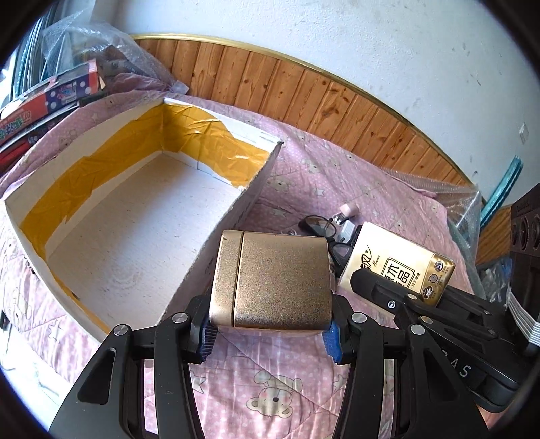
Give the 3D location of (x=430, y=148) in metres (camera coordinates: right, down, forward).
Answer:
(0.644, -0.299, 0.593)

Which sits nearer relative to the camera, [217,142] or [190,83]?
[217,142]

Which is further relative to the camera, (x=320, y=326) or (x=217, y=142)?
(x=217, y=142)

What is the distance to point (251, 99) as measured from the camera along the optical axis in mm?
620

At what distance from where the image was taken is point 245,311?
0.256 feet

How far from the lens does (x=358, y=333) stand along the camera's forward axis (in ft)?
0.227

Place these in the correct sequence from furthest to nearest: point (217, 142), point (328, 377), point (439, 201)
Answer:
point (439, 201)
point (217, 142)
point (328, 377)

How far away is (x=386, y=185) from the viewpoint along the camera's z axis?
63.2cm

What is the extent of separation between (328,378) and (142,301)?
243 millimetres

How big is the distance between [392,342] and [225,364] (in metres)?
0.187

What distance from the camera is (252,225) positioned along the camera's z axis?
1.068ft

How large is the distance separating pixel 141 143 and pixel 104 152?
0.084 metres

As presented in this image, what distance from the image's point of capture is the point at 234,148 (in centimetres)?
31.6

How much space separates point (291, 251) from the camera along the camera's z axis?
0.093 m

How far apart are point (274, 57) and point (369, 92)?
1.081 ft

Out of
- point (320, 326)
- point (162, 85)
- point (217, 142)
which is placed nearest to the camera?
point (320, 326)

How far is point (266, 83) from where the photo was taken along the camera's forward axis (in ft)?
1.878

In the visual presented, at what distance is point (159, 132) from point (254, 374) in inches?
15.88

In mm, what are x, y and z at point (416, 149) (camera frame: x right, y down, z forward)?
(579, -287, 619)

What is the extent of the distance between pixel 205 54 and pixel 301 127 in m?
0.437

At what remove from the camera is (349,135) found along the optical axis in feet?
2.147

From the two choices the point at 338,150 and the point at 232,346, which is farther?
the point at 338,150

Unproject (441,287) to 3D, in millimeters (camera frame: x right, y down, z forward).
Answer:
(108, 39, 91)
